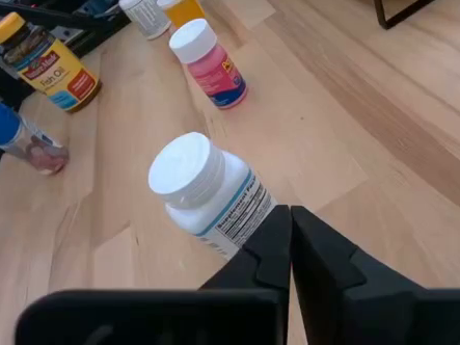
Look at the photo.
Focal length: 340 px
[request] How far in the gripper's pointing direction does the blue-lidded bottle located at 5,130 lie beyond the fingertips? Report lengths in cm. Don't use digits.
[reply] twenty-six centimetres
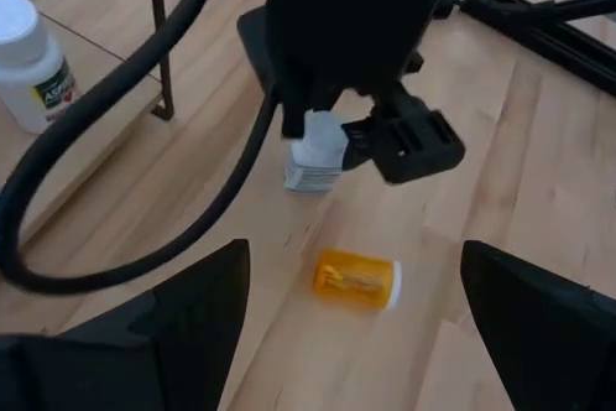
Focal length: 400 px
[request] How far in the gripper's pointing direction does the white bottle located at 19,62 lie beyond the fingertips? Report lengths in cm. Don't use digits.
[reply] sixteen centimetres
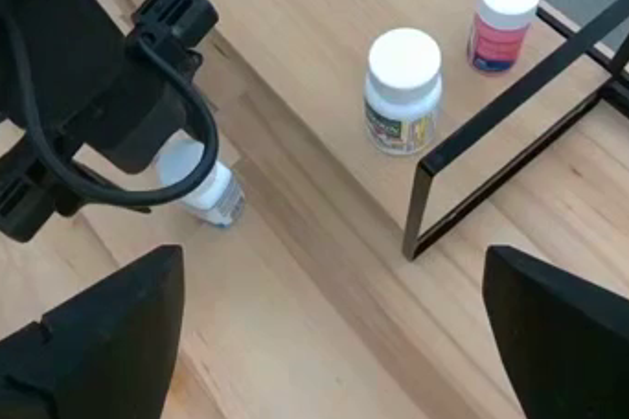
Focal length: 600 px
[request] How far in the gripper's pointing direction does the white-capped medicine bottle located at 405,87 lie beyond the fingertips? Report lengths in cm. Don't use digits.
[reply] twenty-six centimetres
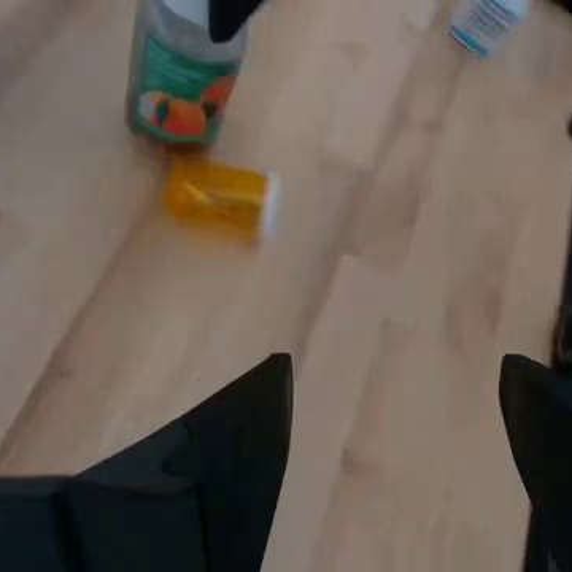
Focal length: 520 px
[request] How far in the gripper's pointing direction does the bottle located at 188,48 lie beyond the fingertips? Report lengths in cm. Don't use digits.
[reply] twenty-one centimetres
